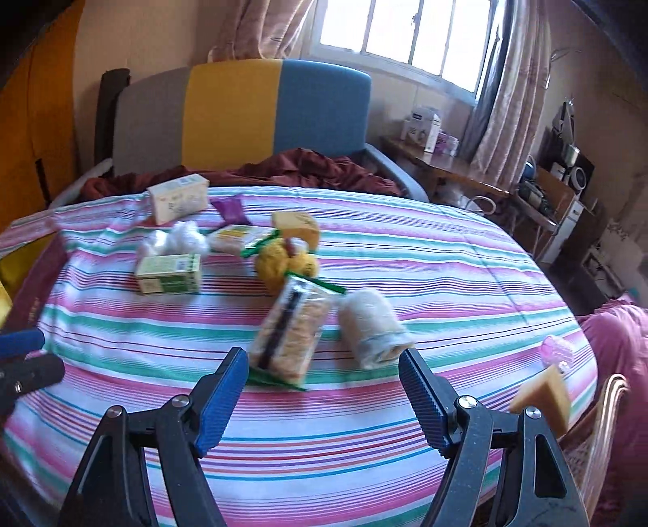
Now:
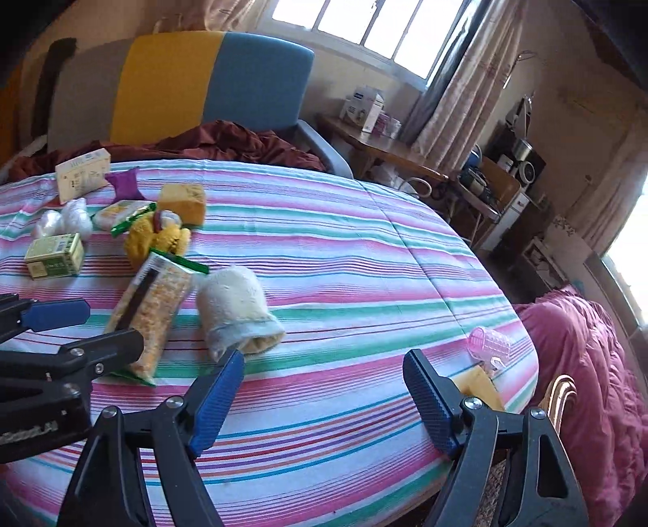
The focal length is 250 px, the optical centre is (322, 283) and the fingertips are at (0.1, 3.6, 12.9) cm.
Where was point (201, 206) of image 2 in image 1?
[316, 233]
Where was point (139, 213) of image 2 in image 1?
[265, 238]
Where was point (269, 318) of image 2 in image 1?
[404, 330]
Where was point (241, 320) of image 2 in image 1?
[386, 332]
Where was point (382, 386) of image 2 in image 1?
[480, 385]
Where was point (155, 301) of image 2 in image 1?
[305, 318]
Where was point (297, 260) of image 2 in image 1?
[404, 281]
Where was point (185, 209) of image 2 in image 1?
[301, 236]
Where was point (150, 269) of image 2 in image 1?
[294, 290]
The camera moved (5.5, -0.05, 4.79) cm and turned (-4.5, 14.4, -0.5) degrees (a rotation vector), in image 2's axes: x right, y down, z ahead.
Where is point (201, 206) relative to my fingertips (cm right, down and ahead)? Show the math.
Same point in image 1: (316, 233)
Lens distortion: too large to triangulate
Estimated depth ≈ 25.6 cm
Right of the camera ≈ -14.1 cm
Down from the camera ≈ -9.0 cm
Offset = (right, down, depth) − fingertips = (-14.1, -9.0, 25.6) − (0.1, 3.6, 12.9) = (-14.2, -12.6, 12.7) cm
Is that point where the fingertips would close? no
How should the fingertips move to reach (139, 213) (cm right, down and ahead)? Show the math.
Same point in image 1: (265, 238)
Lens distortion: too large to triangulate
Estimated depth ≈ 19.2 cm
Right of the camera ≈ -18.2 cm
Down from the camera ≈ -7.1 cm
Offset = (right, down, depth) − fingertips = (-18.2, -7.1, 19.2) − (0.1, 3.6, 12.9) = (-18.3, -10.7, 6.3) cm
Is that point where the fingertips would close? no
